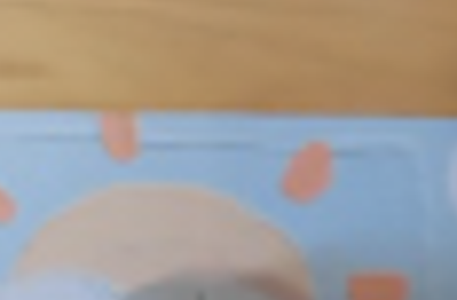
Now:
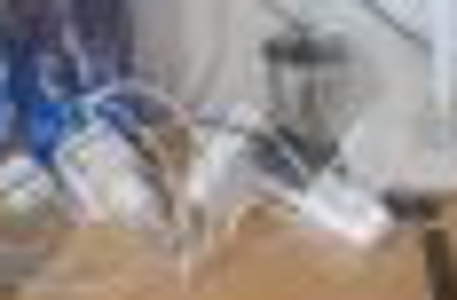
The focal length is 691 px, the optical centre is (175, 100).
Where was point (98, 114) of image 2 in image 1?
out of view
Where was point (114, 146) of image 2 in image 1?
out of view
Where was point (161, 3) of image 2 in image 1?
out of view
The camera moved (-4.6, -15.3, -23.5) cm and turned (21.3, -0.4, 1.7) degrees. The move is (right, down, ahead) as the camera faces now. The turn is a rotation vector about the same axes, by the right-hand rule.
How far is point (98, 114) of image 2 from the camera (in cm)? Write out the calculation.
Same point in image 1: out of view, so can't triangulate
Estimated depth ≈ 66.2 cm
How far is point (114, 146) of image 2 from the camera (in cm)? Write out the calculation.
Same point in image 1: out of view, so can't triangulate
Estimated depth ≈ 64.3 cm
